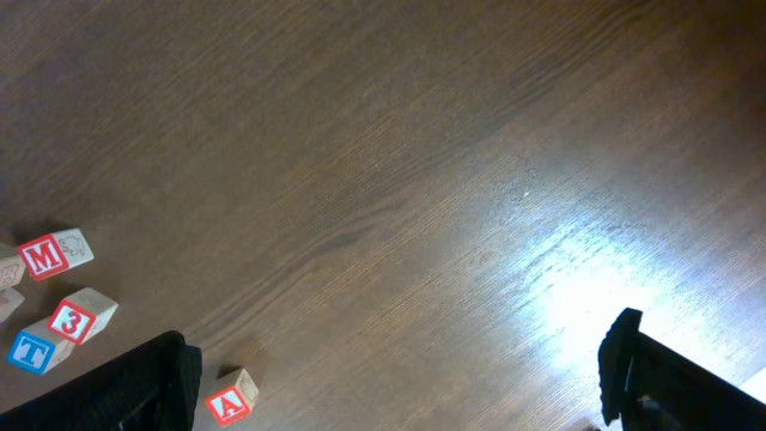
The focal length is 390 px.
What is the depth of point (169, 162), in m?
0.33
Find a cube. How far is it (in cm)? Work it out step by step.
Position in the image: (86, 309)
Endpoints: (61, 303), (103, 328)
Size in pixels = sqrt((103 - 61)^2 + (328 - 303)^2) = 49 px
Real size ≈ 3.8 cm
Distance = focal length * real size / size in pixels = 390 * 3.8 / 49 = 30.2 cm
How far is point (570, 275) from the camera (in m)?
0.37
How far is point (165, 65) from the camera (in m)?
0.32
